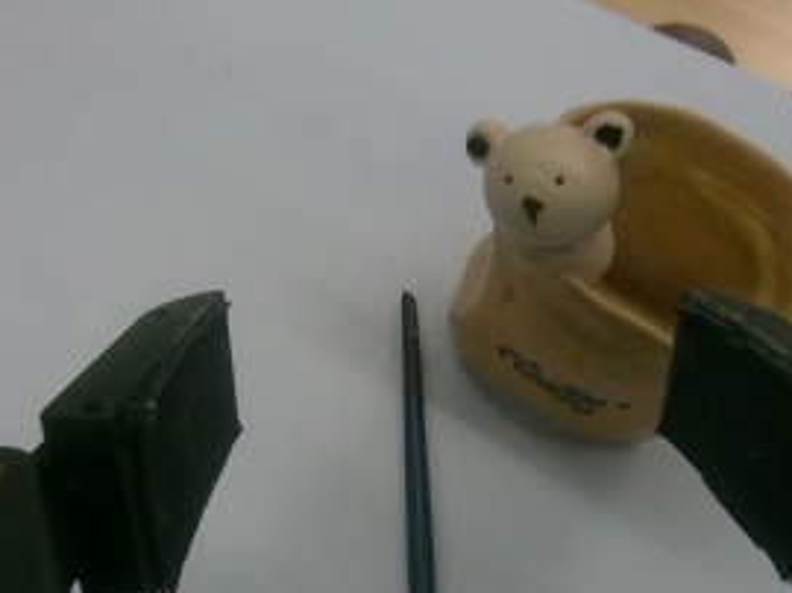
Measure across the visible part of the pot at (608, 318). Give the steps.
True size ≈ 9.3 cm
Edge pixels: (625, 441), (658, 108)
Size in pixels = √((658 - 625)² + (441 - 108)²) = 335 px
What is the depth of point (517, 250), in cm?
14.8
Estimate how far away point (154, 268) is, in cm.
22.9
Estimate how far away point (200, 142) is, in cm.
25.2
